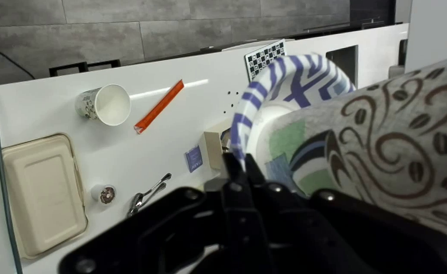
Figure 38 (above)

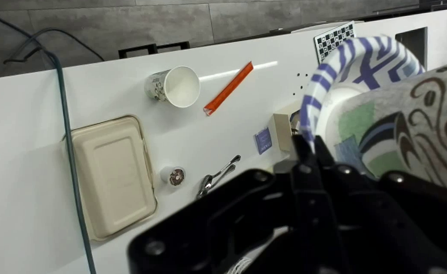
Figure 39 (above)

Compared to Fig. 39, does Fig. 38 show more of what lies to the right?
yes
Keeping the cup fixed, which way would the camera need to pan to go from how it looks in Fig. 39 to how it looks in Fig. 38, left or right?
right
